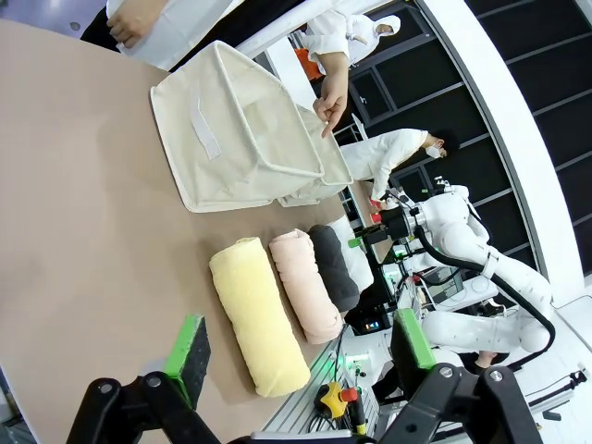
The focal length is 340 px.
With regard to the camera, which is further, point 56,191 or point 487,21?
point 487,21

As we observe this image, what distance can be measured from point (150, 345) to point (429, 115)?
4.91 meters

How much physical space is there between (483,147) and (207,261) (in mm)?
4804

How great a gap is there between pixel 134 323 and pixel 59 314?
85 millimetres

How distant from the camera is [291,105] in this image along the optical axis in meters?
0.67

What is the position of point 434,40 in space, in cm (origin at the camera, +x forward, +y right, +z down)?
(399.5, 199.2, -268.1)

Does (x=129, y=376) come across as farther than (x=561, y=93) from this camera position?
No

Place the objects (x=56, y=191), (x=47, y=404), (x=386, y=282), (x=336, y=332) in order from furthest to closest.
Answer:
(x=386, y=282) > (x=336, y=332) > (x=56, y=191) > (x=47, y=404)

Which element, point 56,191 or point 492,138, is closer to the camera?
point 56,191

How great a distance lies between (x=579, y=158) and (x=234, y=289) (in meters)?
5.05

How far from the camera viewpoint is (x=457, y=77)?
4018 millimetres

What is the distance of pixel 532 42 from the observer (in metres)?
3.30

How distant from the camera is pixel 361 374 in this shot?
3.506ft

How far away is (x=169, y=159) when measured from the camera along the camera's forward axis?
45.5 centimetres

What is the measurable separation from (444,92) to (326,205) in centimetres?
416.6

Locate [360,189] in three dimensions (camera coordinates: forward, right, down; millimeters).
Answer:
(2561, 505, -296)

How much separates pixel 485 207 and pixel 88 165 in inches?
195.89

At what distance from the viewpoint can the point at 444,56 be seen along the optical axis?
4008mm

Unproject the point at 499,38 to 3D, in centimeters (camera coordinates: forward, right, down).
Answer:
(351.2, 285.0, -263.0)

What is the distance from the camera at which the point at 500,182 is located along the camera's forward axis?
13.610 ft

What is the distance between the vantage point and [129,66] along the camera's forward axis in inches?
17.27

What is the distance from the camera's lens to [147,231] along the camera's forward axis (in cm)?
37.3

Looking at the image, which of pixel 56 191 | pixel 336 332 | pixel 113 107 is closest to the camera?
pixel 56 191
